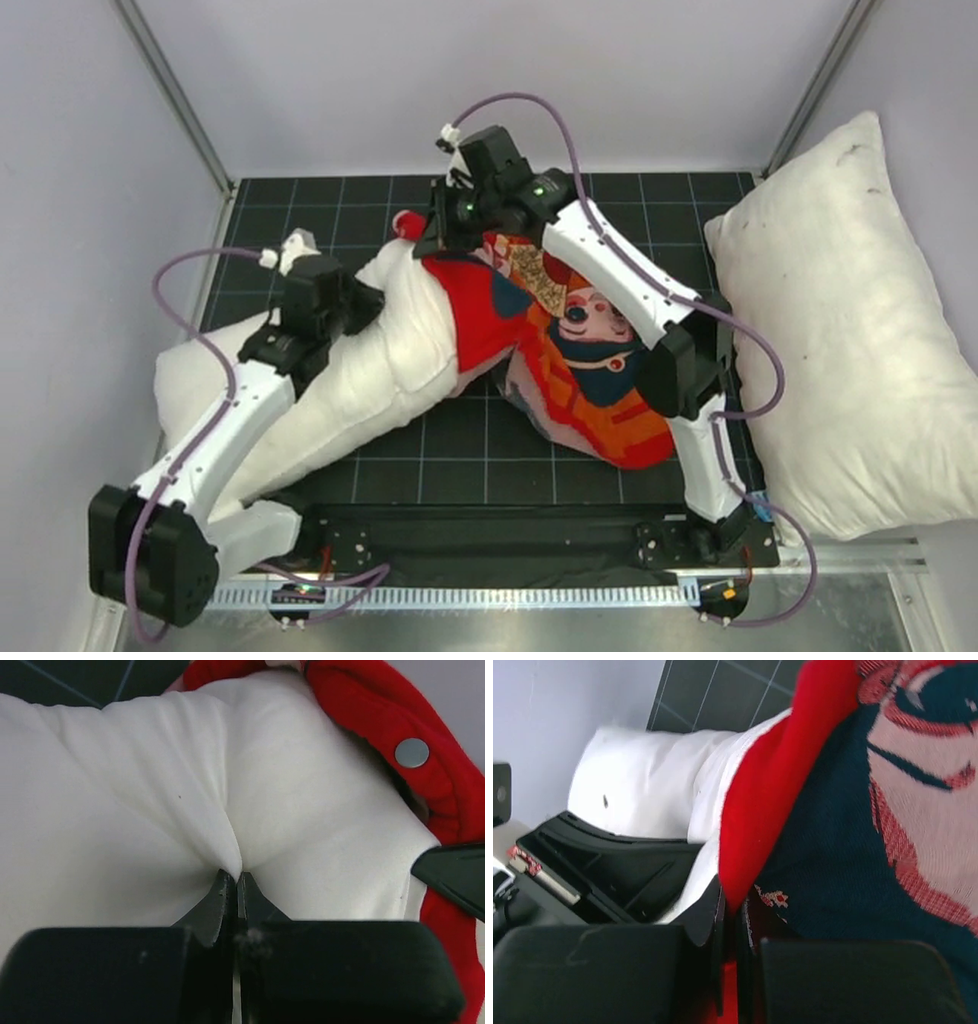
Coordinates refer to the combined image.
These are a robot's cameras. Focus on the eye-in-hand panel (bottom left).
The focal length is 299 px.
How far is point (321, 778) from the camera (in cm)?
15.4
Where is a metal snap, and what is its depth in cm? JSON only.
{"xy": [411, 753], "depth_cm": 13.8}
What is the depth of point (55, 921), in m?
0.127
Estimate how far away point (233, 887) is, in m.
0.122
